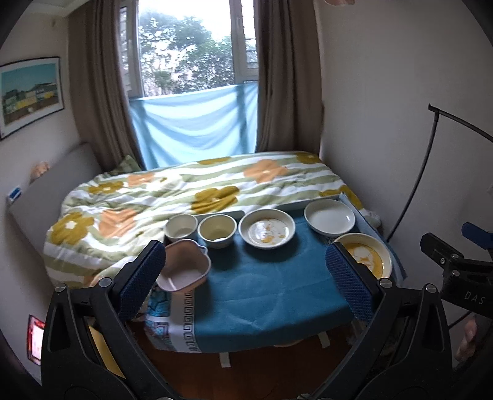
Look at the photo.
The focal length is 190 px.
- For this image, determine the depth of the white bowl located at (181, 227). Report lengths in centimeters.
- 60.3 cm
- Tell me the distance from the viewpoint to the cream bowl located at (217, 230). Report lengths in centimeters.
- 58.6 cm
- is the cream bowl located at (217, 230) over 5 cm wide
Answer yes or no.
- yes
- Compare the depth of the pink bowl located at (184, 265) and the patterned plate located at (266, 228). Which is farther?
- the patterned plate
